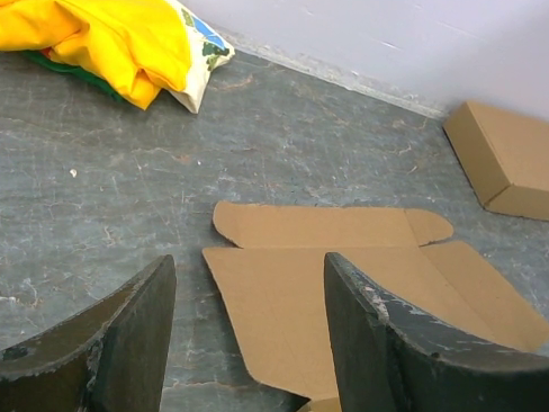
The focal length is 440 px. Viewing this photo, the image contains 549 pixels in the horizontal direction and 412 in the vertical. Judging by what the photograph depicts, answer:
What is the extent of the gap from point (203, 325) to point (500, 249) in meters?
0.473

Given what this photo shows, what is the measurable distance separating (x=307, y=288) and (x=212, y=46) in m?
0.356

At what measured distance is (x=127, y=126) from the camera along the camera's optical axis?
1.692 feet

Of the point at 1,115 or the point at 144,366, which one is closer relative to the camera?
the point at 144,366

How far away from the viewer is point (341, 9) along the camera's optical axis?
26.07 inches

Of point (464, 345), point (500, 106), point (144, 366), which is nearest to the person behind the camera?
point (464, 345)

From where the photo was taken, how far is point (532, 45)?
72.0cm

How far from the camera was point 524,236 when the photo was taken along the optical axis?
2.305 ft

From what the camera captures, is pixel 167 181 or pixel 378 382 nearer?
pixel 378 382

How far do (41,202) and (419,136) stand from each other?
59.3 cm

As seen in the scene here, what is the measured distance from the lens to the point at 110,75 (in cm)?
45.3

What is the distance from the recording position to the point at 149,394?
0.109 meters

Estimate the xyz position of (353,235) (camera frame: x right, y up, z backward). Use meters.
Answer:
(0.098, -0.037, -0.553)

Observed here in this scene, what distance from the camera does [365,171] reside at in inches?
25.22

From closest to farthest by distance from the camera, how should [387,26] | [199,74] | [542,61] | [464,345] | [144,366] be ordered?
[464,345], [144,366], [199,74], [387,26], [542,61]

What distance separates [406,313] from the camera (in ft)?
0.311

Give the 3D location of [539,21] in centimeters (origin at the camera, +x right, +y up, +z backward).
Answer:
(40.5, 28.2, -68.9)

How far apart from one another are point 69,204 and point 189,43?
0.269 m

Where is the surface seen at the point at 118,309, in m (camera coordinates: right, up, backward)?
(-0.035, -0.023, -0.097)

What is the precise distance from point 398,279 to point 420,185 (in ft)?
0.653

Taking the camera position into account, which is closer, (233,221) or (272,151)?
(233,221)

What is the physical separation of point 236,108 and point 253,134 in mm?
51

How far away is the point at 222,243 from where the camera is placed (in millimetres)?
471
